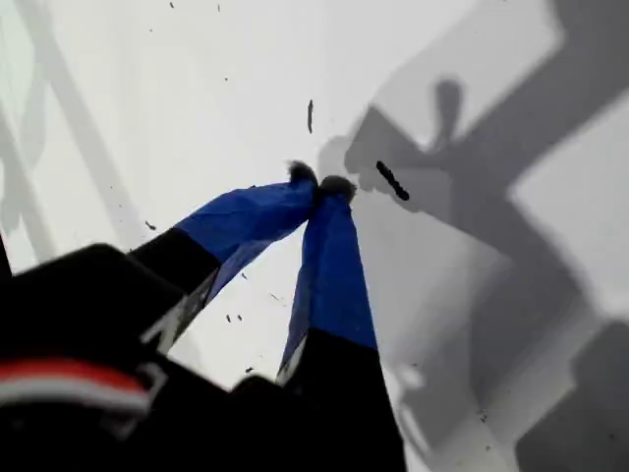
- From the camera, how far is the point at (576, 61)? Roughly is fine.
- 12 cm
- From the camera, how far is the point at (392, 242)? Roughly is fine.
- 18 cm
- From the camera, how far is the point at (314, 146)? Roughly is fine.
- 19 cm
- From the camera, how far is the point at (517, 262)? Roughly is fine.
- 15 cm
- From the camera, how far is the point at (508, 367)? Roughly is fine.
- 16 cm
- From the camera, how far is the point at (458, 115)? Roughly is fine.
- 15 cm
